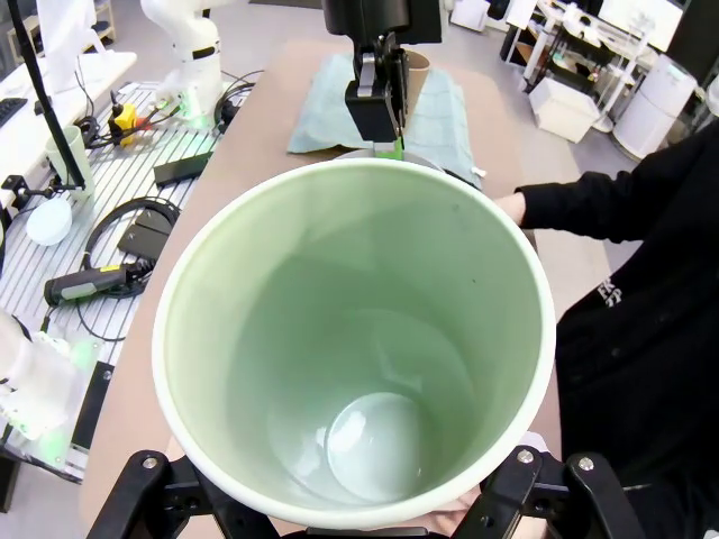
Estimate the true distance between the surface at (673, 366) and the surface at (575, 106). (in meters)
I'd say 2.567 m.
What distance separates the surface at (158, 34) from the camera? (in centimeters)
Around 267.6 cm.
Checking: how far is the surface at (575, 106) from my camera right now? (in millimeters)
Approximately 2324 mm.
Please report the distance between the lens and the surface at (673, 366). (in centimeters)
Somewhere near 36.8 cm.
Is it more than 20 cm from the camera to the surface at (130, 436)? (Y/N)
Y
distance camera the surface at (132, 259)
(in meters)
It's about 0.695 m away.
